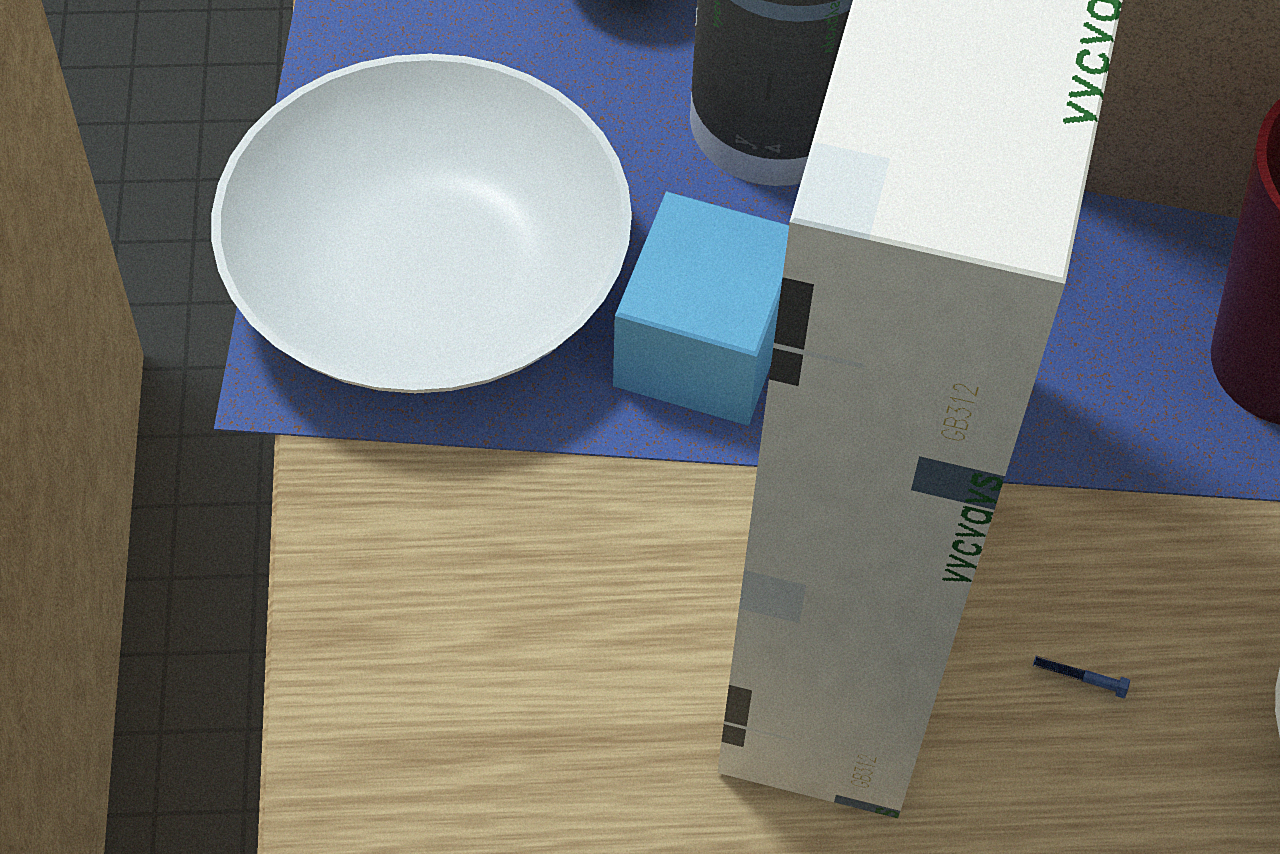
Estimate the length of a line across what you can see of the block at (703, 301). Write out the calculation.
Actual size ≈ 6.7 cm
Endpoints: (674, 403), (730, 209)
Apparent size = √((730 − 674)² + (403 − 209)²) = 202 px
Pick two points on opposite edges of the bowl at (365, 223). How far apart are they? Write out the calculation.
Actual size ≈ 13.9 cm
Endpoints: (212, 223), (630, 223)
Apparent size = 630 − 212 = 418 px
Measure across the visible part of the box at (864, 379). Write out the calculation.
Actual size ≈ 5.6 cm
Endpoints: (771, 361), (1024, 412)
Apparent size = √((1024 − 771)² + (412 − 361)²) = 258 px
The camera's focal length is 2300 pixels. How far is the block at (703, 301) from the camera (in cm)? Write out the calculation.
Depth = focal length × actual size ÷ apparent size = 2300 × 6.7 ÷ 202 = 76.3 cm
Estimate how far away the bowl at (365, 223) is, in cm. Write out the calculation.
Depth = focal length × actual size ÷ apparent size = 2300 × 13.9 ÷ 418 = 76.5 cm
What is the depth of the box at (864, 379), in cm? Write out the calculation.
Depth = focal length × actual size ÷ apparent size = 2300 × 5.6 ÷ 258 = 49.9 cm
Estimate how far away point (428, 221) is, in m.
0.801
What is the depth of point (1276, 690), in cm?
68.8
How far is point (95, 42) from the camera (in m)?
1.698
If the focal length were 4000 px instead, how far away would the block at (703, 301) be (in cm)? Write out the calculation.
Depth = focal length × actual size ÷ apparent size = 4000 × 6.7 ÷ 202 = 132.7 cm
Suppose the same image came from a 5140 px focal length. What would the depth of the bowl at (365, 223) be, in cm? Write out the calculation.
Depth = focal length × actual size ÷ apparent size = 5140 × 13.9 ÷ 418 = 170.9 cm
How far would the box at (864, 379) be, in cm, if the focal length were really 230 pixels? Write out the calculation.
Depth = focal length × actual size ÷ apparent size = 230 × 5.6 ÷ 258 = 5.0 cm
